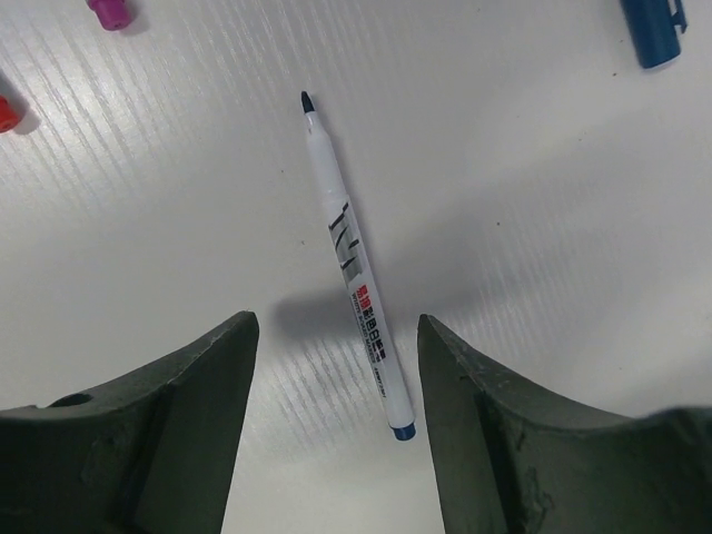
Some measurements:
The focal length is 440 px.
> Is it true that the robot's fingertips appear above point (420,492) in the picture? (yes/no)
Yes.
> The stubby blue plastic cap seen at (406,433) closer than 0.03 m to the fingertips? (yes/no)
No.
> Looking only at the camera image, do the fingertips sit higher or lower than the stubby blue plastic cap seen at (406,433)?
The fingertips are higher in the camera image.
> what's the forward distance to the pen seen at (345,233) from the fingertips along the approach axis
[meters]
About 0.029 m, forward only.
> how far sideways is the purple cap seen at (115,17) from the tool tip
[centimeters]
Looks like 7.5 cm left.
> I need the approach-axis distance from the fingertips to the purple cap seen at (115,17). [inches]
That'd be 2.3 in.
